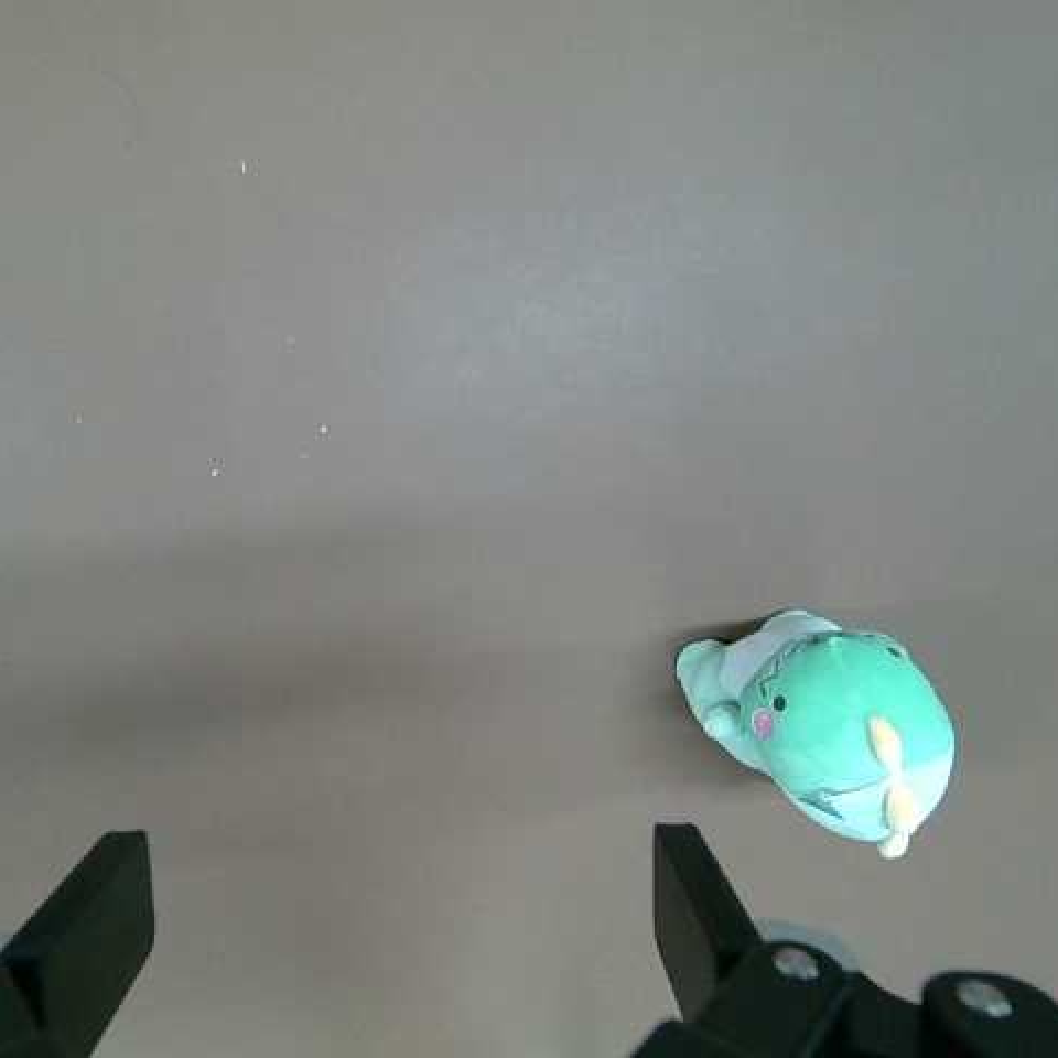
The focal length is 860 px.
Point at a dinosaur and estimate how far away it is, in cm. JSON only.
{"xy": [827, 730], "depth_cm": 43.6}
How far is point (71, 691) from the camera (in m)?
0.607
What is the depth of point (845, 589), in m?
0.602
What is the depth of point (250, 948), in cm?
63.7
